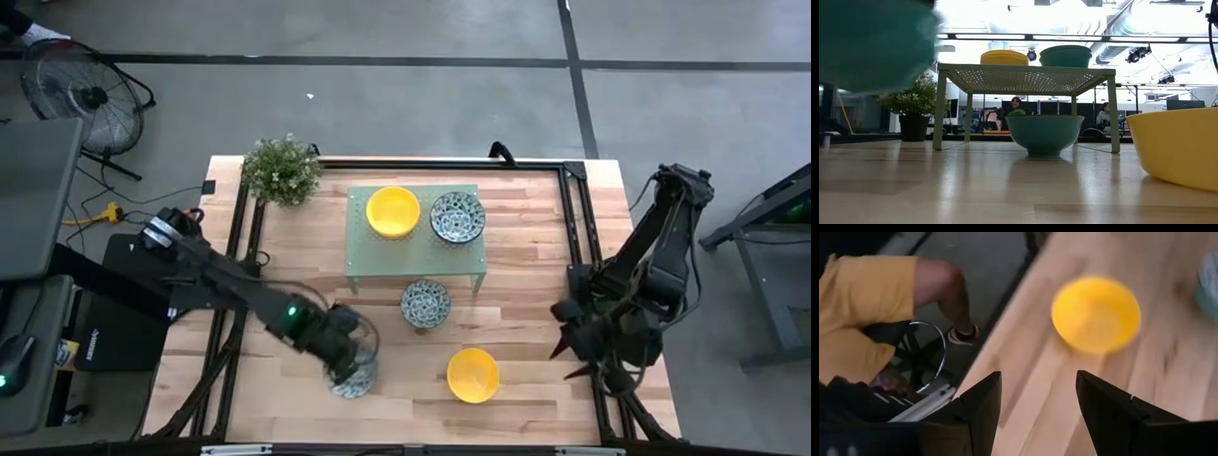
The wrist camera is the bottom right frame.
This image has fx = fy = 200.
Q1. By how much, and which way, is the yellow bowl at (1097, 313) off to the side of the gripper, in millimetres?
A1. 111 right

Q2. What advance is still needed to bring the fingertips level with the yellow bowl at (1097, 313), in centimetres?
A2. 23.0

